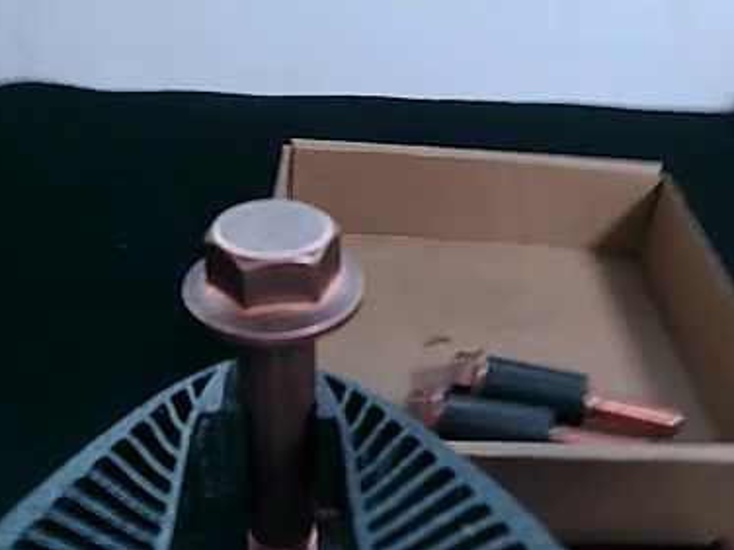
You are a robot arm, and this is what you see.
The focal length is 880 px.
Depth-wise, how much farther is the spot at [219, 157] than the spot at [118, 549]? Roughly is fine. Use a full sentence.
Compared with the spot at [118, 549], the spot at [219, 157] is farther from the lens by 0.37 meters.
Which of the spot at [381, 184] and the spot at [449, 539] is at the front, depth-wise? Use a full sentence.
Of the spot at [449, 539] and the spot at [381, 184], the one nearer the lens is the spot at [449, 539].
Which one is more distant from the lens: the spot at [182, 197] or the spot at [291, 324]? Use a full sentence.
Of the spot at [182, 197] and the spot at [291, 324], the one farther from the camera is the spot at [182, 197].
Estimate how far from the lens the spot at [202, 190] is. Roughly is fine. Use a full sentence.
Looking through the camera, the spot at [202, 190] is about 0.43 meters away.
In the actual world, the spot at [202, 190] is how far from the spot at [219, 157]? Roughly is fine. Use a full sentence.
The spot at [219, 157] lies at a distance from the spot at [202, 190] of about 0.04 meters.
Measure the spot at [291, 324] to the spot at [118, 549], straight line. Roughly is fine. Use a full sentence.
The real-world distance between the spot at [291, 324] and the spot at [118, 549] is approximately 0.03 meters.
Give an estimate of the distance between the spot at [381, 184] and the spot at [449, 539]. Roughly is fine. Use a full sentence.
The Euclidean distance from the spot at [381, 184] to the spot at [449, 539] measures 0.30 meters.
